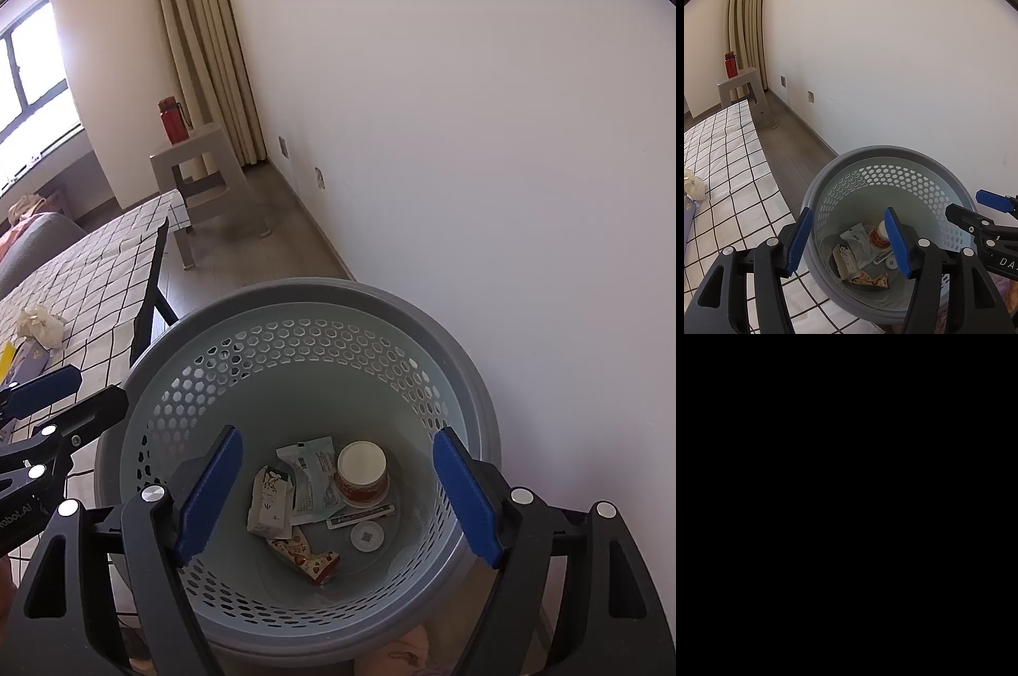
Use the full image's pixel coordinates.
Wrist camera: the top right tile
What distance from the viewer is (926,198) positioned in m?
0.286

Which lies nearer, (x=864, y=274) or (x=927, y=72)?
(x=927, y=72)

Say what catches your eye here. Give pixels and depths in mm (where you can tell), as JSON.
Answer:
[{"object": "checked table", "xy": [732, 180], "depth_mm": 212}, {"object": "grey stool", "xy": [744, 82], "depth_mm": 705}, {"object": "red bottle", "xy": [731, 64]}, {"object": "grey perforated waste basket", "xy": [888, 150], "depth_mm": 264}]

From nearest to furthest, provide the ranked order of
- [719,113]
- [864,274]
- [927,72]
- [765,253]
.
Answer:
[765,253], [927,72], [864,274], [719,113]

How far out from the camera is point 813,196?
0.185 meters

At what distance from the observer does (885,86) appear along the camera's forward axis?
0.410m

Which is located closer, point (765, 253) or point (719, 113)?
point (765, 253)

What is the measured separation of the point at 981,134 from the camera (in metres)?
0.252

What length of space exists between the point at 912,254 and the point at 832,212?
8.47 inches

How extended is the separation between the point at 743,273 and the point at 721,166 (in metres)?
0.267

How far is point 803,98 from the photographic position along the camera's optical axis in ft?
2.863

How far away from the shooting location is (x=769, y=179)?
0.712ft

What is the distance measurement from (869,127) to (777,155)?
0.593 meters

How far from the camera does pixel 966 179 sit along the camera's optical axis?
320 millimetres

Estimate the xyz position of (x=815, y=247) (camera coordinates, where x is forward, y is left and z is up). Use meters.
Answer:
(0.144, 0.036, -0.082)

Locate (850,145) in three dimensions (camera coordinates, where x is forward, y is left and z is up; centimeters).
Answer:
(69.2, 0.0, 9.3)

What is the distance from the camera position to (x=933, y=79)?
0.951 ft

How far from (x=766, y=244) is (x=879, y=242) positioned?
33.8 centimetres
